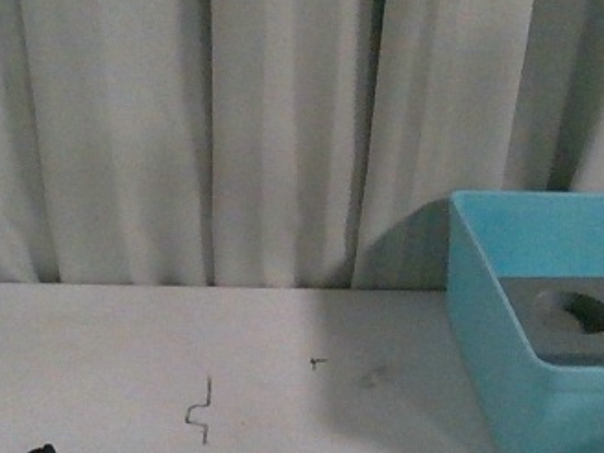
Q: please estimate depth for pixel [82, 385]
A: Around 0.518 m.
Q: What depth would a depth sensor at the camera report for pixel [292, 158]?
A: Around 0.581 m.
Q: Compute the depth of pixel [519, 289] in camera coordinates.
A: Around 0.493 m.
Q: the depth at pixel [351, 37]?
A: Around 0.540 m.
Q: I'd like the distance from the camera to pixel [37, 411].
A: Around 0.492 m.
